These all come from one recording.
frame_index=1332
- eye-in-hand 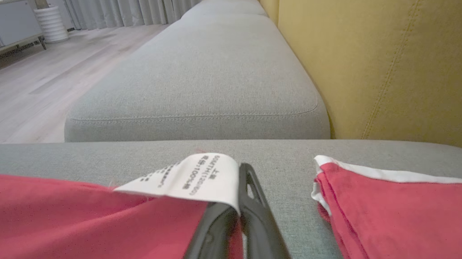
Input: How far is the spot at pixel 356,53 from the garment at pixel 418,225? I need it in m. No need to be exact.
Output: Approximately 0.34 m.
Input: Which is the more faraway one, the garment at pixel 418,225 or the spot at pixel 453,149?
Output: The spot at pixel 453,149.
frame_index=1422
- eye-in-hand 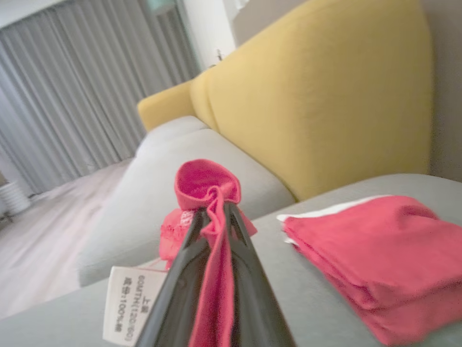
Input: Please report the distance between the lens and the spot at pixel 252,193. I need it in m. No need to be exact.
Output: Approximately 0.56 m.
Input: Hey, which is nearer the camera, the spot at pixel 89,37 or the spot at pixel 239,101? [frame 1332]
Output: The spot at pixel 239,101.
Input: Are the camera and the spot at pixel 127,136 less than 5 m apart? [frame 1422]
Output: Yes.
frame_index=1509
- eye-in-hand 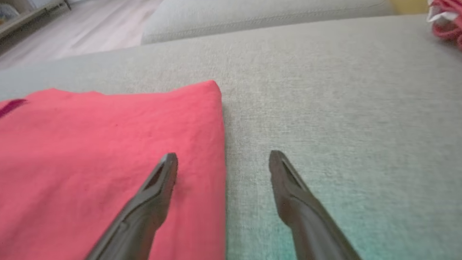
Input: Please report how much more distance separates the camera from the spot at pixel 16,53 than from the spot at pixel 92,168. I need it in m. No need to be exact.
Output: Approximately 1.57 m.
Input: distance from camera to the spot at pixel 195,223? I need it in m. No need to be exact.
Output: Approximately 0.10 m.
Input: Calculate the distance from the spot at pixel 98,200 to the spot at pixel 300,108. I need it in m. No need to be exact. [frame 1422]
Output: Approximately 2.10 m.
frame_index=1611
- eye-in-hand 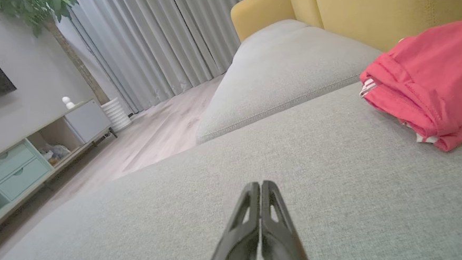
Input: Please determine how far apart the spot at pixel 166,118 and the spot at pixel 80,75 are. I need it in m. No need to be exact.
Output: Approximately 1.43 m.
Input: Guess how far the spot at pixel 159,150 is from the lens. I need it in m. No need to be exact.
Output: Approximately 1.97 m.
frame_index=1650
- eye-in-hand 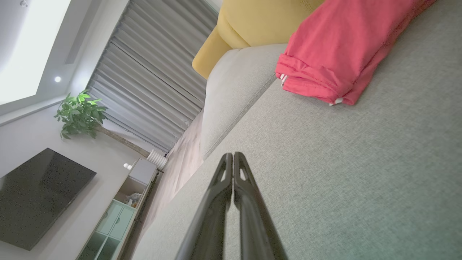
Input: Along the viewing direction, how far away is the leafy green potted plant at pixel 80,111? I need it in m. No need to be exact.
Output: Approximately 2.73 m.
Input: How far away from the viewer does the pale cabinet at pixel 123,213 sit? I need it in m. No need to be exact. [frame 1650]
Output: Approximately 2.14 m.
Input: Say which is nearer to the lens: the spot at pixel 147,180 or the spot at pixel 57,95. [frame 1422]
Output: The spot at pixel 147,180.
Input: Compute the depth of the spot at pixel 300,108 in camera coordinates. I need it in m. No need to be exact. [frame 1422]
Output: Approximately 0.48 m.
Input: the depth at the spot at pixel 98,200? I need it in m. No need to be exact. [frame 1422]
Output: Approximately 2.06 m.
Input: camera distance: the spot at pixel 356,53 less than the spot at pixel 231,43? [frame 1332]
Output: Yes.
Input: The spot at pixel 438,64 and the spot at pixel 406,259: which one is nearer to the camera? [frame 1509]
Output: The spot at pixel 406,259.
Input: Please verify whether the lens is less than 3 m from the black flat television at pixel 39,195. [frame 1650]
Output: Yes.
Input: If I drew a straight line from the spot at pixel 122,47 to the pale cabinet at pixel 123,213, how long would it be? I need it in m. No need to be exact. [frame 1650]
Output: Approximately 2.86 m.
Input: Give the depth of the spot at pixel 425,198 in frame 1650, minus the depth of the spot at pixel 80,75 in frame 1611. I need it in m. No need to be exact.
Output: -3.35 m.
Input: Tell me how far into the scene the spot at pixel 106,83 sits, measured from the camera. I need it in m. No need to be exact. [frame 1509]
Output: Approximately 0.24 m.
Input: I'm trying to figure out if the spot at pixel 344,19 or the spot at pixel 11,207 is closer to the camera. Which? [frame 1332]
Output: The spot at pixel 11,207.
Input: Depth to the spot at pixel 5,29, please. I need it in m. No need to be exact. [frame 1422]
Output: Approximately 2.70 m.
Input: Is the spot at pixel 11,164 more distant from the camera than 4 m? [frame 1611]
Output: No.
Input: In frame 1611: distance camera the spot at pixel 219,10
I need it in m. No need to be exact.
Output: Approximately 3.53 m.
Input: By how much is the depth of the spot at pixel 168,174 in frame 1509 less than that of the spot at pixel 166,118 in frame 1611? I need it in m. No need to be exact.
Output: 2.73 m.
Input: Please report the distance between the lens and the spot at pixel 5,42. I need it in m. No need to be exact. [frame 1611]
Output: Approximately 2.74 m.
